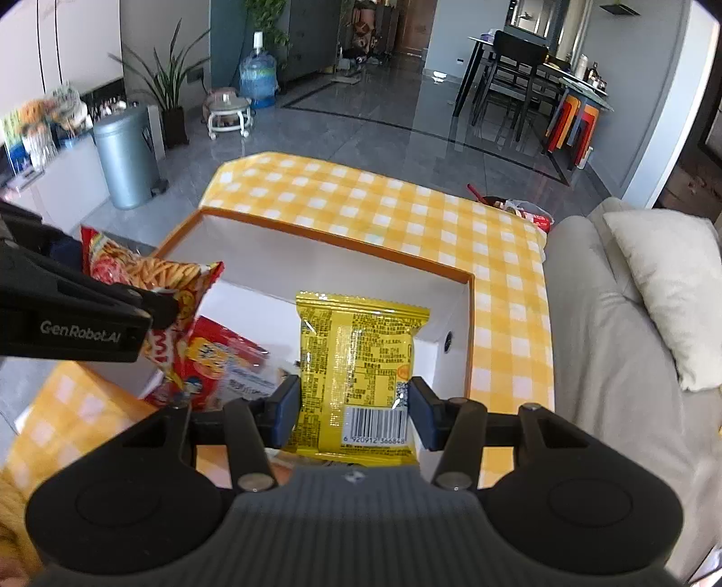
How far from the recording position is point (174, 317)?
0.544ft

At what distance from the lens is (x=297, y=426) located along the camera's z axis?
13.6 cm

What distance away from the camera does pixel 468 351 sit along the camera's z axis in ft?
0.835

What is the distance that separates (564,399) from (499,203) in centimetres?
71.2

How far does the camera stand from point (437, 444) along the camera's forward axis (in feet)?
0.313

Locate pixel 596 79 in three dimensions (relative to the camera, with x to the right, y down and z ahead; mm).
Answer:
(2076, -1936, 1846)

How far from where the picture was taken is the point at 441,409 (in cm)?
10.1

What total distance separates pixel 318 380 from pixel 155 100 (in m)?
1.970

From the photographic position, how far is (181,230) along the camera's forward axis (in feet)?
1.007

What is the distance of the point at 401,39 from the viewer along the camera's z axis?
4248mm

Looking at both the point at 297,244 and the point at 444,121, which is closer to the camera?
the point at 297,244

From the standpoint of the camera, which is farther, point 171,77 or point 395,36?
point 395,36

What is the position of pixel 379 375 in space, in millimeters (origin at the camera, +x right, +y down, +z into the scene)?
(10, 31, 145)

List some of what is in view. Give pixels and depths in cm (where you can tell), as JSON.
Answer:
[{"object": "grey sofa", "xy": [622, 361], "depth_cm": 43.6}, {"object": "pale cushion", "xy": [667, 289]}, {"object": "yellow snack packet", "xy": [361, 361], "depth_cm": 14.6}]

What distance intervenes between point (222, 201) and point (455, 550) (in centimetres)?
59.0

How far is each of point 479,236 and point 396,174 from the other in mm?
1110

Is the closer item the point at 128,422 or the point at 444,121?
the point at 128,422

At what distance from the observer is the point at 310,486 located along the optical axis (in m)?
0.054
